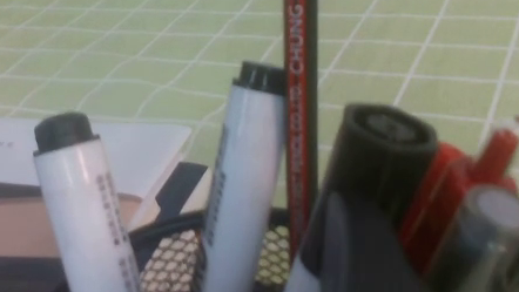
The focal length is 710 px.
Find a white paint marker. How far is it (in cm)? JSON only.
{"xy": [74, 175], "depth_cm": 16.5}
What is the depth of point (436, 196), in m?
0.12
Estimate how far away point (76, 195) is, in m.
0.17
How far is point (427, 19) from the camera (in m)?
0.50
